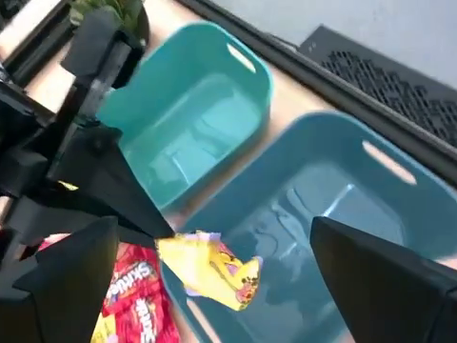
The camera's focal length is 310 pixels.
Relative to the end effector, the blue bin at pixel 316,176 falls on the right.
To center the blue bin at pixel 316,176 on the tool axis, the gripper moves 117 millimeters right and 55 millimeters down.
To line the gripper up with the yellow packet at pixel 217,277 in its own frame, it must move 51 millimeters down.
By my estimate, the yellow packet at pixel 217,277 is 162 millimeters from the camera.
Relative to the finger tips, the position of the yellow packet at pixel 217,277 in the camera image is lower.
